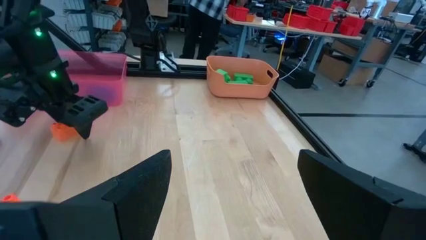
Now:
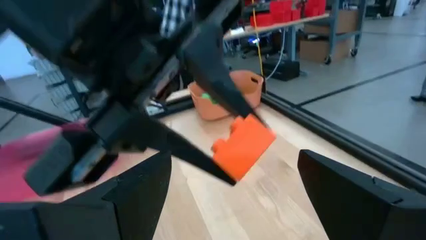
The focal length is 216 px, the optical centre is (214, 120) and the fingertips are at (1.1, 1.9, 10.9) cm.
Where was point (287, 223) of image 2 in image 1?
[256, 202]
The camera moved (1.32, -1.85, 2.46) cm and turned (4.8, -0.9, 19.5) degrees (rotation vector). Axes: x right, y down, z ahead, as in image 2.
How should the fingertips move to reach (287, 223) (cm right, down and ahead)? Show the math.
In image 1: (256, 202)
Lens distortion: small
With the camera's turn undone = (256, 202) rotated by (-4.8, 0.9, -19.5) degrees = (290, 203)
Shift in y = 203 - 223 = -20 px
Pixels from centre = 203 - 120 = 83 px
Depth = (focal length * move down - pixels from centre * move ahead) / shift = (216 * (-1.85) - 83 * 2.46) / (-20) = (-399.6 - 204.18) / (-20) = -603.78 / (-20) = 30.2 cm
Right of the camera ~ 10.4 cm
Down from the camera ~ 14.4 cm
Offset = (right, down, depth) - fingertips = (10.4, 14.4, 30.2) - (1.1, 1.9, 10.9) = (9.3, 12.5, 19.3) cm
Between the fingers? no
